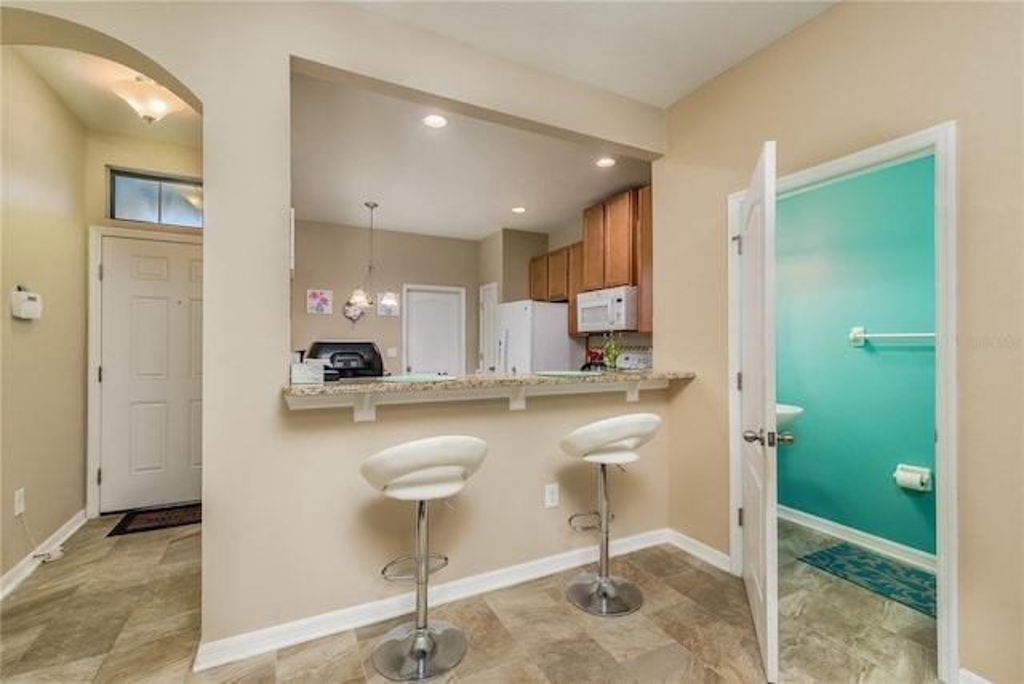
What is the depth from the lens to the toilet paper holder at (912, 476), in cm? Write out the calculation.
Edge pixels: (892, 474), (932, 481)
True size parallel to the image plane ≈ 22.6 cm
Size in pixels = √((932 - 892)² + (481 - 474)²) = 41 px
Focal length ≈ 440 px
Depth = focal length × true size / size in pixels = 440 × 22.6 / 41 = 242.5 cm
